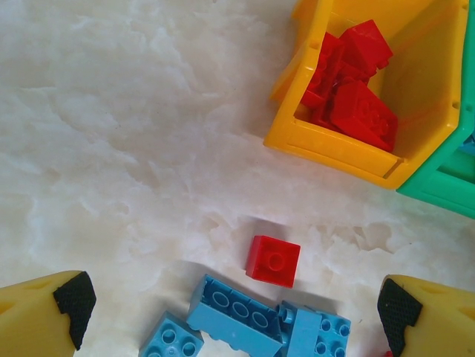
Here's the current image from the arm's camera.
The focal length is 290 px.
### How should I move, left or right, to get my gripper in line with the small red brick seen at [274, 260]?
Right

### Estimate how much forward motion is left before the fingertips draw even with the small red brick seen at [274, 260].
99 mm

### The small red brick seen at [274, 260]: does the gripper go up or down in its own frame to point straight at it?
Down

